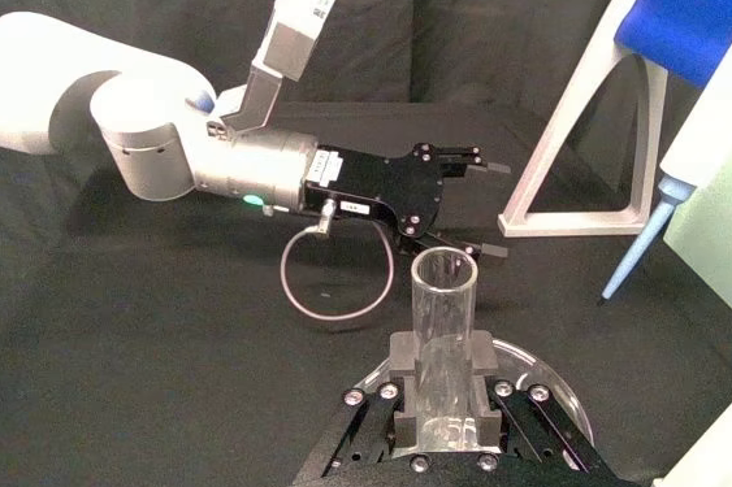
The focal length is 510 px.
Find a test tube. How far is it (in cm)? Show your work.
Position in the image: (445, 273)
Endpoints: (415, 349), (470, 349)
Span in the image = 470 - 415 = 55 px
True span ≈ 1.5 cm
Distance = focal length * true span / span in the image = 510 * 1.5 / 55 = 13.9 cm
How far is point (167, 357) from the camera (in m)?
0.362
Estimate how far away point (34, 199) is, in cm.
81.3
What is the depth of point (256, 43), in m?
0.732
